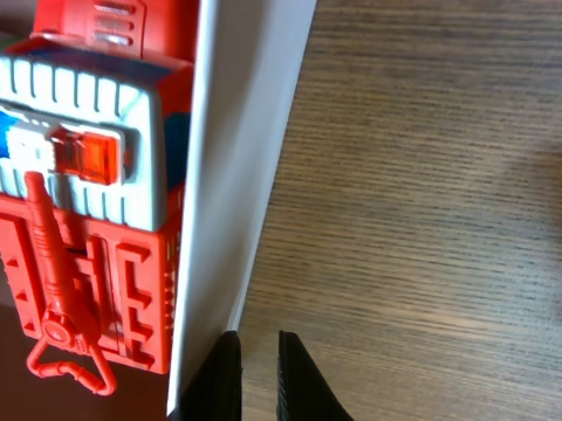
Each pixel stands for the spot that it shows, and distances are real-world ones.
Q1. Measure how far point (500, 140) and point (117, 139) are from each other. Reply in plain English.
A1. Close to 11.5 centimeters.

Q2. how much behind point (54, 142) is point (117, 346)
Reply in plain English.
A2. 2.6 centimeters.

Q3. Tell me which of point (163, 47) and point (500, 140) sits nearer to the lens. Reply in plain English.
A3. Point (163, 47) is nearer.

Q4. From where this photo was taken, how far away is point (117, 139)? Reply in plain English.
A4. Its depth is about 6.3 centimeters.

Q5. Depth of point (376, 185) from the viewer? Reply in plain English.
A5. About 13.8 centimeters.

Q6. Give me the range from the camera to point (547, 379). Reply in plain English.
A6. It's about 16.7 centimeters away.

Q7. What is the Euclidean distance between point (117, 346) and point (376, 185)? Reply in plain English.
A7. Looks like 9.7 centimeters.

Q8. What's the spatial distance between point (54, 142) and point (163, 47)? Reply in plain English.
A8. Straight line: 2.7 centimeters.

